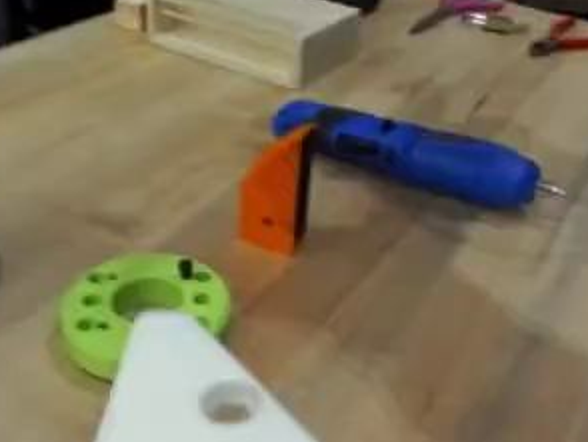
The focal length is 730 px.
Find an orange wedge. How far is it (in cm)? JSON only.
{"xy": [279, 191], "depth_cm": 44.3}
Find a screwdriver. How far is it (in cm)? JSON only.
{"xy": [411, 159], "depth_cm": 52.6}
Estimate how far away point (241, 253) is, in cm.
46.2
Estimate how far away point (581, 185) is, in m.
0.575
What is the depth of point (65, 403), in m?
0.351
